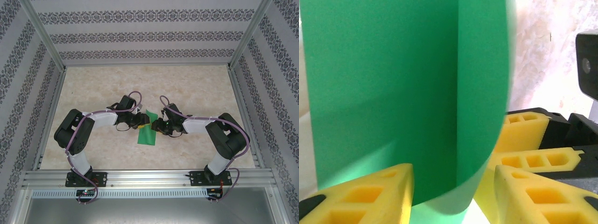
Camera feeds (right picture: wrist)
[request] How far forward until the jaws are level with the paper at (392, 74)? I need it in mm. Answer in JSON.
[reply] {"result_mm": 24}
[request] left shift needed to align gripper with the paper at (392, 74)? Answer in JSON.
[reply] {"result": true}
